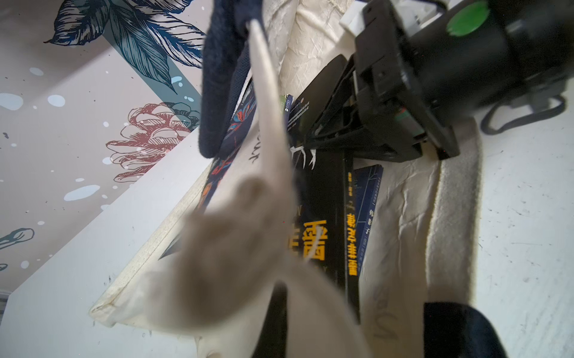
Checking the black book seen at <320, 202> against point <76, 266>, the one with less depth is the black book seen at <320, 202>.
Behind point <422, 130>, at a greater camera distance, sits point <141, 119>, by 39.8 cm.
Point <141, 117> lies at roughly 51.3 cm from the camera.
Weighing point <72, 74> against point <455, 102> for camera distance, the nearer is point <455, 102>.
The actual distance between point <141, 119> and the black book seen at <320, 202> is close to 55.6 cm.
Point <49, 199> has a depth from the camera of 45.6 cm.
